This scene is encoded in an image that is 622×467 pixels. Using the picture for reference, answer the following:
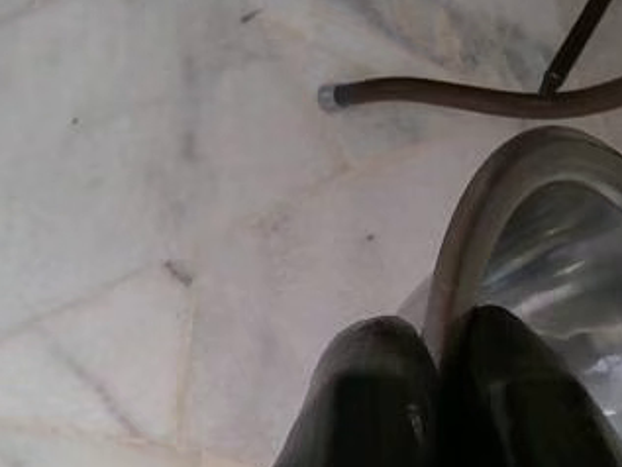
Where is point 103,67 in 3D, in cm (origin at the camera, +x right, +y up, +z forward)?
(-21.6, 17.1, 85.6)

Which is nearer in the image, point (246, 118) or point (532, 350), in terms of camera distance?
point (532, 350)

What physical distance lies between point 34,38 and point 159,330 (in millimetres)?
359

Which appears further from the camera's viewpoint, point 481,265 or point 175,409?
point 175,409

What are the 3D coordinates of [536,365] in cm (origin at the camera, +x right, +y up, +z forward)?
(2.3, -1.3, 7.8)

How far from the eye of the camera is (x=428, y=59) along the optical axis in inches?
32.39

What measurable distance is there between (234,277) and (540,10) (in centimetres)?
42.6

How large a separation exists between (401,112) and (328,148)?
0.270 feet

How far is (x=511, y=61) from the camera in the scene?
81.6cm

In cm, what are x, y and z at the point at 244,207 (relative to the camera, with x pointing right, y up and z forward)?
(-6.5, 2.4, 78.2)

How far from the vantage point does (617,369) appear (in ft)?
0.59

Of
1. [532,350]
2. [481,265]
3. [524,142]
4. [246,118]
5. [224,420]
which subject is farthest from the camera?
[246,118]

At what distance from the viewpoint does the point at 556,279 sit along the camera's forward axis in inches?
6.59

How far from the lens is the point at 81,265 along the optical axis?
77.6 cm

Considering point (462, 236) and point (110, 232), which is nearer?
point (462, 236)

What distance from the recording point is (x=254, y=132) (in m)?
0.81

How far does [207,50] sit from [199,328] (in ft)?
0.98

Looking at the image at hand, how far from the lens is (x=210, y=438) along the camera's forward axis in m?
0.71

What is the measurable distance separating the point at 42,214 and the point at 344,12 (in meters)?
0.37

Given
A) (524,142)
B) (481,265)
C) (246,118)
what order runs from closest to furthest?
1. (481,265)
2. (524,142)
3. (246,118)

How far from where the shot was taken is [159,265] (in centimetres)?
76.8

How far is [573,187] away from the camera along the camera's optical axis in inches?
5.94

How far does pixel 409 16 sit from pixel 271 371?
15.72 inches
